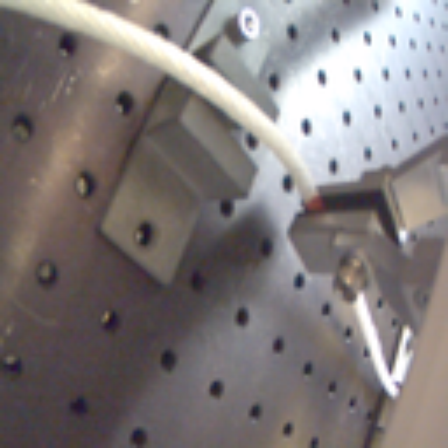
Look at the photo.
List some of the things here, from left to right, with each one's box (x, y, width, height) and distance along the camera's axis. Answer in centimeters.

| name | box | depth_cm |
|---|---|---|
| gray metal block | [102, 147, 98, 137] | 12.2 |
| gray metal block | [147, 80, 109, 120] | 10.1 |
| metal bolt | [228, 7, 34, 35] | 14.2 |

